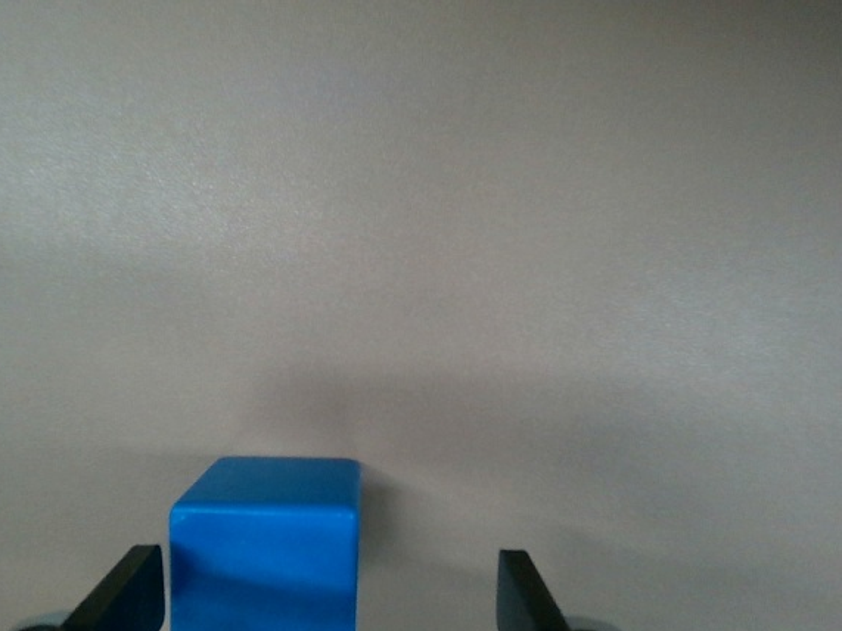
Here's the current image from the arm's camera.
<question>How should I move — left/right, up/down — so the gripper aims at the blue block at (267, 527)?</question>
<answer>Just 0.017 metres to the left and 0.018 metres up.</answer>
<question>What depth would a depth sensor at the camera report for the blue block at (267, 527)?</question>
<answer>About 0.146 metres from the camera.</answer>
